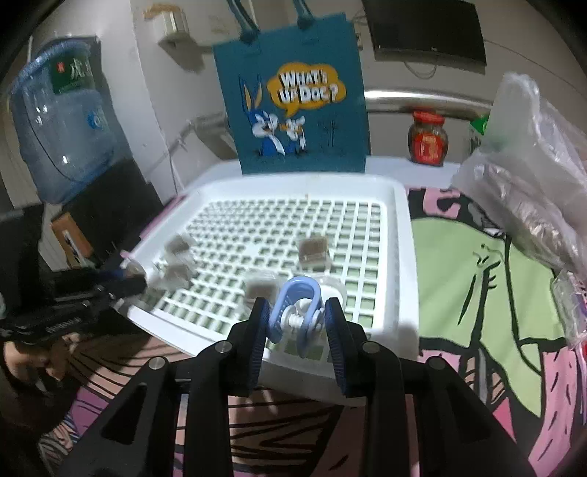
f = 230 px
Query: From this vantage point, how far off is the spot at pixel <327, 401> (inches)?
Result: around 3.9 in
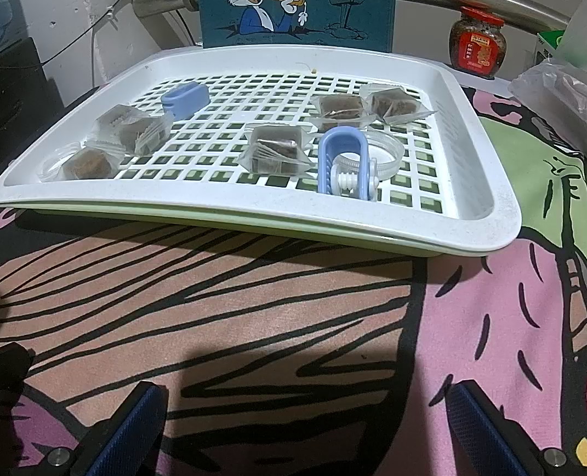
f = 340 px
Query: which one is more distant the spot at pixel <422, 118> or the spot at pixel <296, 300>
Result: the spot at pixel <422, 118>
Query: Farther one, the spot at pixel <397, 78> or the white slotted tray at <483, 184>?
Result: the spot at pixel <397, 78>
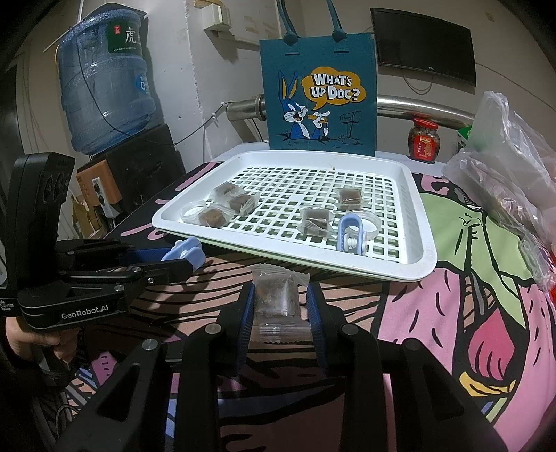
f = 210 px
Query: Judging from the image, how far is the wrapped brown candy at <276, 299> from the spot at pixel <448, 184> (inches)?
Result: around 15.2 in
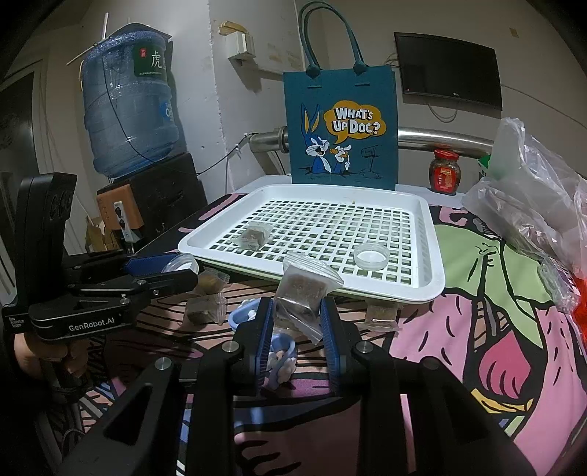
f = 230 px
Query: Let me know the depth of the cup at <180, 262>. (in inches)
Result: around 7.4 in
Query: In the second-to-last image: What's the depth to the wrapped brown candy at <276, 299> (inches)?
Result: around 4.6 in
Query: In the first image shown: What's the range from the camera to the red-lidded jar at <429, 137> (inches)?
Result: around 12.7 in
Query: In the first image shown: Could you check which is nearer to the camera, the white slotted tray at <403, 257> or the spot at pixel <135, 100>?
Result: the white slotted tray at <403, 257>
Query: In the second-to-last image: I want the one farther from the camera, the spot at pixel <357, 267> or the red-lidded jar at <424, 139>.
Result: the red-lidded jar at <424, 139>
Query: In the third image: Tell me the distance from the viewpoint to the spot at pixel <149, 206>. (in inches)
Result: around 13.7 in
